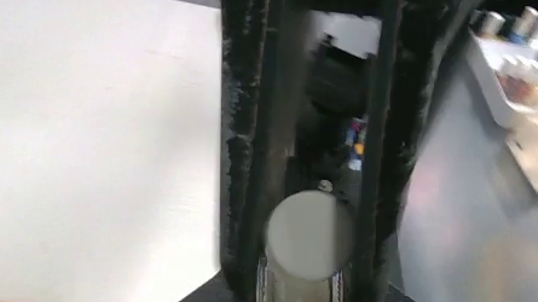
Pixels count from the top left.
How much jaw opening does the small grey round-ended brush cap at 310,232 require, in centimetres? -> approximately 1.9 cm
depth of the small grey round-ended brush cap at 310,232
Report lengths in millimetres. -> approximately 101 mm
